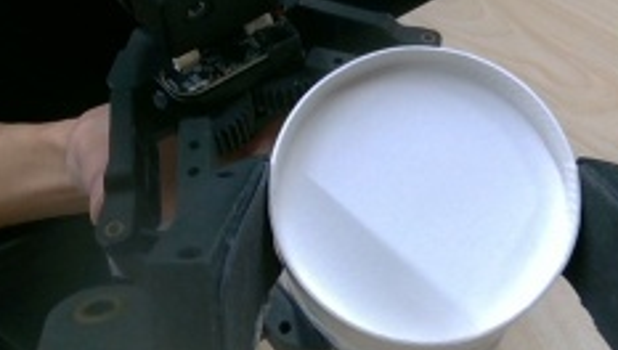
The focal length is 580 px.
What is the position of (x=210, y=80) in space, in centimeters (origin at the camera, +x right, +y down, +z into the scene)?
(-3.0, -3.0, 18.5)

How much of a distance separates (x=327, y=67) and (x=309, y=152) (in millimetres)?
105

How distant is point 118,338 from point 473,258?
0.163 ft

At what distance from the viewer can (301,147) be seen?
0.09 meters

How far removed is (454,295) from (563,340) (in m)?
0.16

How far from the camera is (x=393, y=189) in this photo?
0.09 m

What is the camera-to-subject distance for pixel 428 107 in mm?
93

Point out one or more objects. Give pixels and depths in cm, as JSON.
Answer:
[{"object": "cup", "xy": [420, 197], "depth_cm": 8.9}]

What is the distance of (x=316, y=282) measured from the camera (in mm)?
85

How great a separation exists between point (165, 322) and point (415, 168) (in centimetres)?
4.3

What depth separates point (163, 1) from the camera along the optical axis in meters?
0.17

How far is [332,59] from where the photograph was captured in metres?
0.20

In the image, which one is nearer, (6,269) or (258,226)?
(258,226)

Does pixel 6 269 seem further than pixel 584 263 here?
Yes

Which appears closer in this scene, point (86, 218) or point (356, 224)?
point (356, 224)

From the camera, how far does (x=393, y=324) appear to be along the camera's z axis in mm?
82

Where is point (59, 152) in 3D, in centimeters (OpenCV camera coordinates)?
(-13.6, -1.3, 33.3)

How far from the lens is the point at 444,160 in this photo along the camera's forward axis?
9.1 cm
